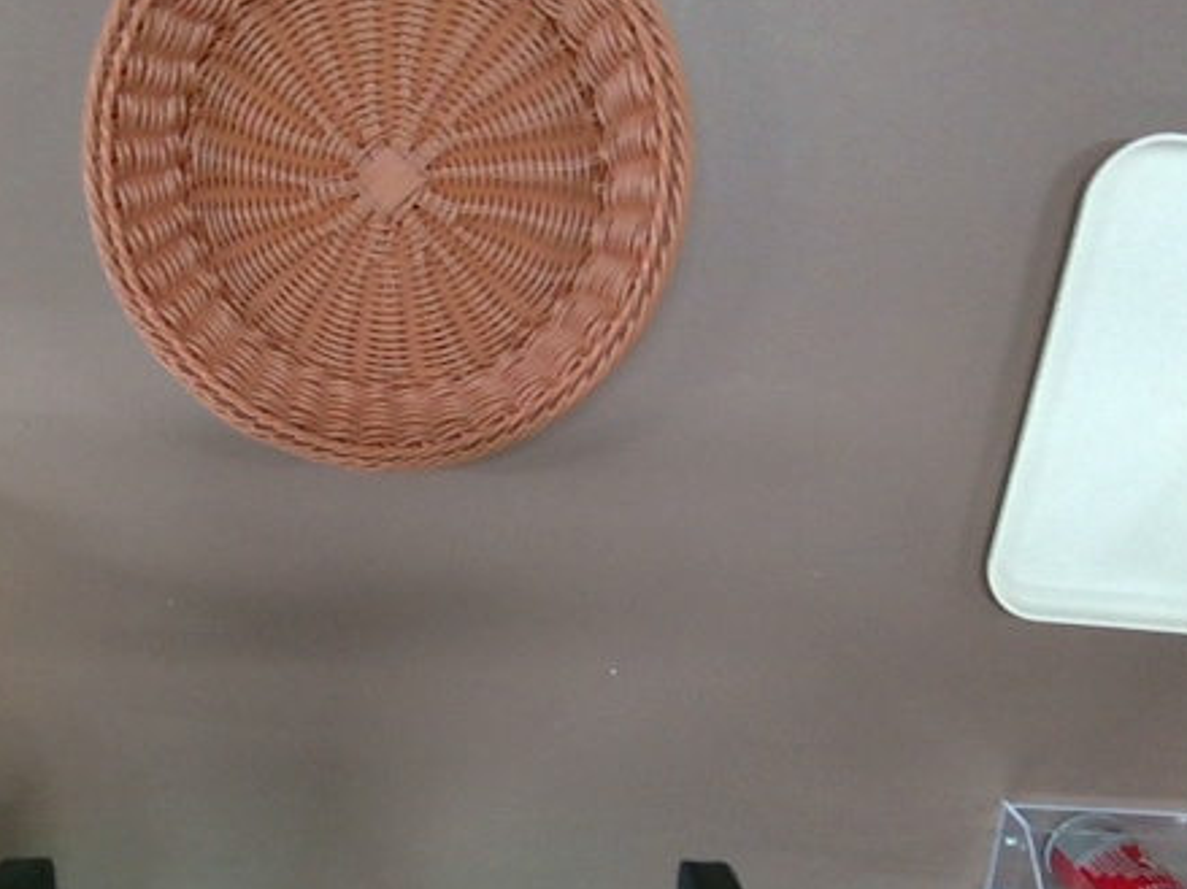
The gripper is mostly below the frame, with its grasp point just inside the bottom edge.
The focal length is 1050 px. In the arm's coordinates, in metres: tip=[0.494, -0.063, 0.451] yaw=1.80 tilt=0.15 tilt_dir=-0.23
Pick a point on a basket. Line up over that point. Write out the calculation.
Basket: pixel (390, 163)
Where the gripper would land: (478, 407)
Offset right in the image ≈ -0.045 m
Offset up in the image ≈ 0.123 m
Image right, in the arm's axes = (cos(yaw), sin(yaw)) = (cos(1.80), sin(1.80)) = (-0.227, 0.974)
Image up, in the arm's axes = (-sin(yaw), cos(yaw)) = (-0.974, -0.227)
Move = offset right * image right + offset up * image up = -0.045 * (-0.227, 0.974) + 0.123 * (-0.974, -0.227) = (-0.110, -0.072) m
New position = tip + move = (0.494, -0.063) + (-0.110, -0.072) = (0.384, -0.135) m
Length of the move = sqrt((-0.110)^2 + (-0.072)^2) = 0.131 m
Lined up before the move (within 0.02 m)? 0.131 >= 0.02, so no
